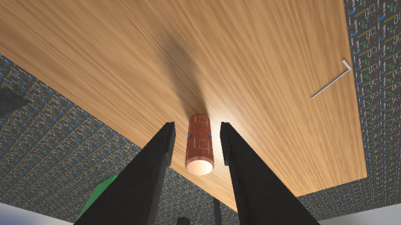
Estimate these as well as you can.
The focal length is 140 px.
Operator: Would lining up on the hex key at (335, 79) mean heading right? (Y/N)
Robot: Y
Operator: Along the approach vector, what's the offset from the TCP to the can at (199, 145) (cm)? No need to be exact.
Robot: 10 centimeters
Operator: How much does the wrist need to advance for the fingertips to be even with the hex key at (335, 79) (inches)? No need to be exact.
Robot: 8 inches
